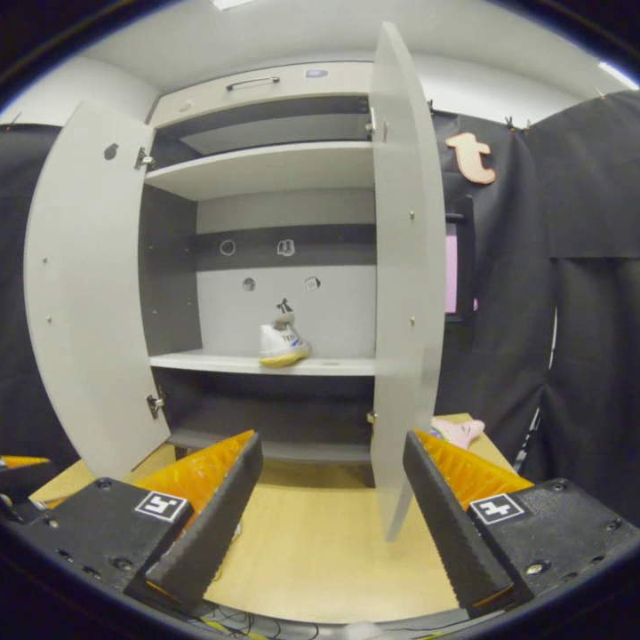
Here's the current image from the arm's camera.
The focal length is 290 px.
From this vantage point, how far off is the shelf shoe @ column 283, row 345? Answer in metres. Maybe 0.453 m.
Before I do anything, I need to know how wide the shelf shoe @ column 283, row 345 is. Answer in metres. About 0.080 m across.
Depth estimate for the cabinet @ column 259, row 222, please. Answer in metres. Close to 0.650 m.
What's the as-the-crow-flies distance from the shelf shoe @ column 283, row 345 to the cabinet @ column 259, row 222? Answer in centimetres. My estimate is 39.6 cm.
